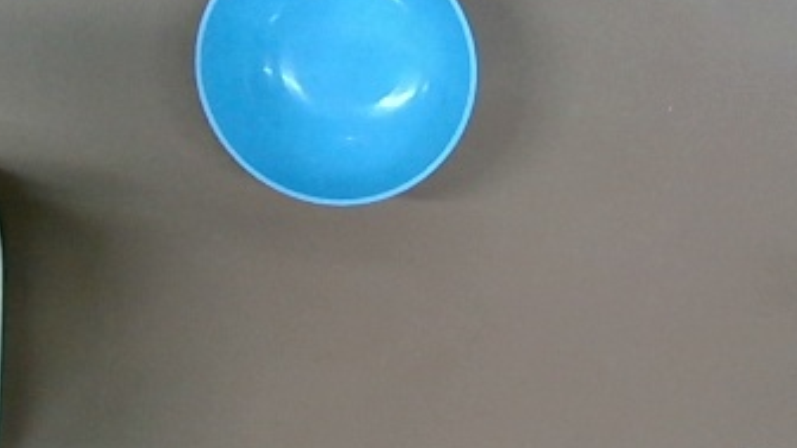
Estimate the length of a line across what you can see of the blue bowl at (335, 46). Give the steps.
True size ≈ 13.5 cm
Edges: (198, 66), (475, 66)
Size in pixels = 475 - 198 = 277 px
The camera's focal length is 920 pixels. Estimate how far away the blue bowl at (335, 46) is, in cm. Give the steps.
Distance = focal length × true size / size in pixels = 920 × 13.5 / 277 = 44.8 cm
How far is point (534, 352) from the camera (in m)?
0.536
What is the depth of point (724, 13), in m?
0.495
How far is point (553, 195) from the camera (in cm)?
51.6
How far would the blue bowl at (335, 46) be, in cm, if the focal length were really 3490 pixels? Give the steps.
Distance = focal length × true size / size in pixels = 3490 × 13.5 / 277 = 170.1 cm
